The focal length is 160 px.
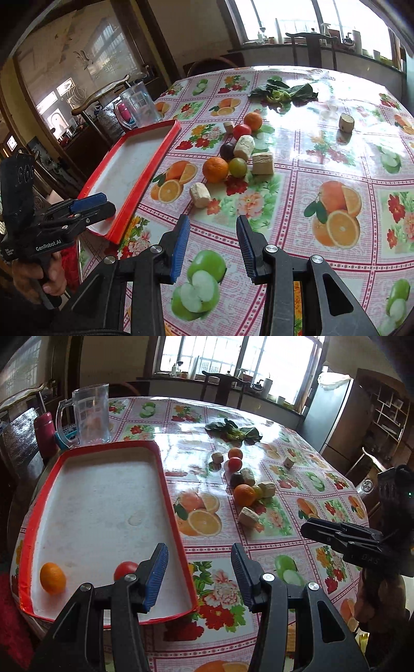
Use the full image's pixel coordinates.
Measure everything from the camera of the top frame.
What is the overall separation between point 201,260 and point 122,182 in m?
0.248

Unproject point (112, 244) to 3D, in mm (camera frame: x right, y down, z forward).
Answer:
(-162, 109, 210)

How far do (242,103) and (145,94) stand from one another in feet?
0.884

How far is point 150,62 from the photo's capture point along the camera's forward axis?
1308mm

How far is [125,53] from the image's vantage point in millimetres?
1157

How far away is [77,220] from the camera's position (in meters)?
0.118

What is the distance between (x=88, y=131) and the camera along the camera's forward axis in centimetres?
95.8

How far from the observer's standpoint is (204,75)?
50.6cm

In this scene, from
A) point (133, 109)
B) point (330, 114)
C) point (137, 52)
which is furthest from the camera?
point (137, 52)

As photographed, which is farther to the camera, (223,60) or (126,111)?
(223,60)

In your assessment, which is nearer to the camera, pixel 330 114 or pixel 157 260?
pixel 157 260

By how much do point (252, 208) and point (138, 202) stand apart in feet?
0.624

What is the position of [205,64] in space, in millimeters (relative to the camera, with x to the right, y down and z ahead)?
(-57, -1317, 1507)

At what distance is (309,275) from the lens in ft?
0.189

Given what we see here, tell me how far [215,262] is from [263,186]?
0.115 meters

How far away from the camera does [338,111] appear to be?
24.5 centimetres

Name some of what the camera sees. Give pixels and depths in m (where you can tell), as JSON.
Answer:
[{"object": "tomato", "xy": [242, 131], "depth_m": 0.259}, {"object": "dark plum", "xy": [227, 151], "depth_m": 0.245}, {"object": "green fruit", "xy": [238, 167], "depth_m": 0.213}, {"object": "lone tan block", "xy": [346, 122]}]

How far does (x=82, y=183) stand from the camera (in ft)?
3.405
